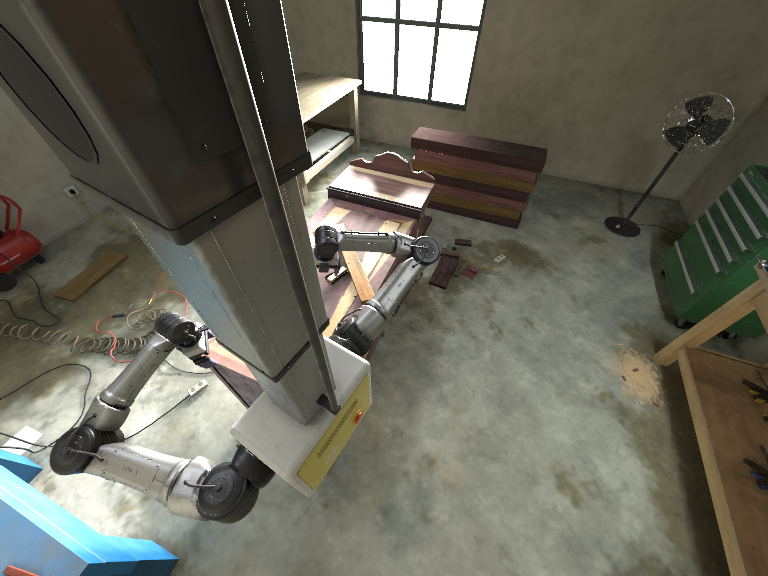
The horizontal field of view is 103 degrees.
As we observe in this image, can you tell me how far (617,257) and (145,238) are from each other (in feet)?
11.37

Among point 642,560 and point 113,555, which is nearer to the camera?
point 113,555

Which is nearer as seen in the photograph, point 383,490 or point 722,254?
point 383,490

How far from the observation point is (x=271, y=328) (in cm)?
39.0

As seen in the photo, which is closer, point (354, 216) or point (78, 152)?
point (78, 152)

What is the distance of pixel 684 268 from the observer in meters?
2.25

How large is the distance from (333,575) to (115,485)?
1235mm

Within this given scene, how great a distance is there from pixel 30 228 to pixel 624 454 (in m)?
4.82

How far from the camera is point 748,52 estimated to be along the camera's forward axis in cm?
253.0

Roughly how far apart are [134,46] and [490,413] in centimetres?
209.1

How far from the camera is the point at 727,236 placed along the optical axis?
1995mm

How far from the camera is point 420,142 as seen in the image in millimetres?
2822

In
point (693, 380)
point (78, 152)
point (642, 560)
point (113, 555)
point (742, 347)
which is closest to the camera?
point (78, 152)

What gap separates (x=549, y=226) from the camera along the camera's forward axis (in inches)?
122.14

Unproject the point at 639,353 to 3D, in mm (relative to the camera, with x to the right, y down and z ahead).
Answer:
(1807, 463, 2163)

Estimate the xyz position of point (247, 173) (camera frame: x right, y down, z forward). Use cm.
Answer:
(-11.4, -9.5, 25.5)

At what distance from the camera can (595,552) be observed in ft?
4.79

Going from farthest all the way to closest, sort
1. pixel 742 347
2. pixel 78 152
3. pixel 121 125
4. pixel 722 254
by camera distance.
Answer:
pixel 742 347 → pixel 722 254 → pixel 78 152 → pixel 121 125

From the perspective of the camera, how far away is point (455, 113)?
3.69 meters

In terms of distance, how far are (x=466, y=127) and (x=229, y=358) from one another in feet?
12.28

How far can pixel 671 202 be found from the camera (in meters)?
3.41

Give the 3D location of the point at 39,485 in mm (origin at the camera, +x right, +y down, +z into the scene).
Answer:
(-1813, 1039, 1609)

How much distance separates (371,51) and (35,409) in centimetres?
445.6
